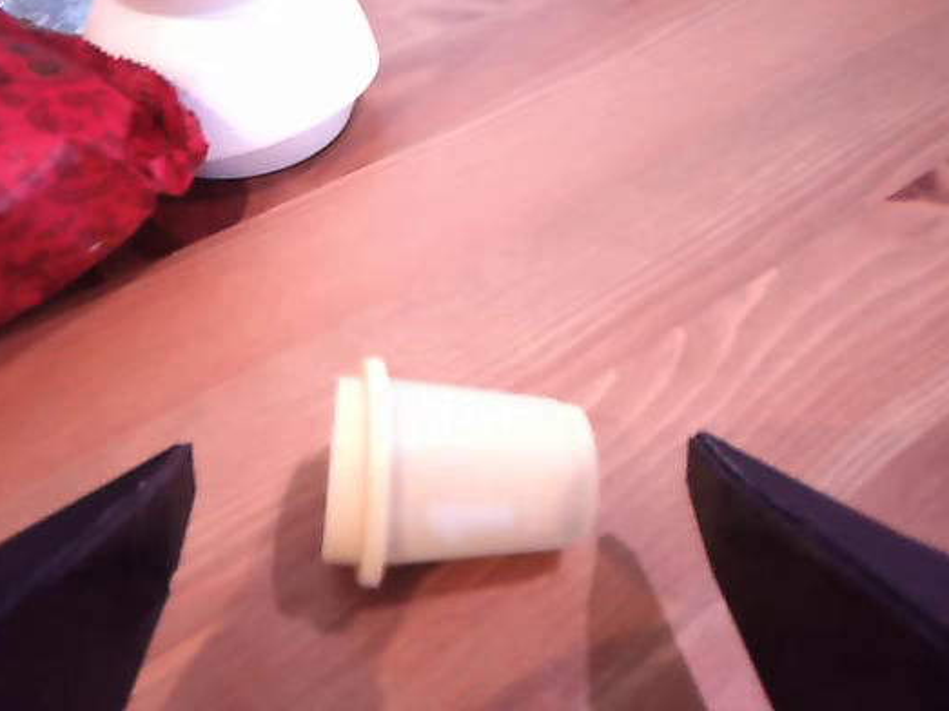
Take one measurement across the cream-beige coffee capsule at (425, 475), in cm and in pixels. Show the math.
True size: about 4.6 cm
Edges: (326, 469), (598, 486)
Size in the image = sqrt((598 - 326)^2 + (486 - 469)^2) = 273 px
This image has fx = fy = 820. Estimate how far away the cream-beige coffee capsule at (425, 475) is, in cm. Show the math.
Depth = focal length * true size / size in the image = 820 * 4.6 / 273 = 13.8 cm
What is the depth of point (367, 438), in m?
0.126
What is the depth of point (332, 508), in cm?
12.4
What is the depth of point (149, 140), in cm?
19.1
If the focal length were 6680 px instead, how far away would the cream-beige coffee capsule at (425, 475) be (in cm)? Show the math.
Depth = focal length * true size / size in the image = 6680 * 4.6 / 273 = 112.6 cm
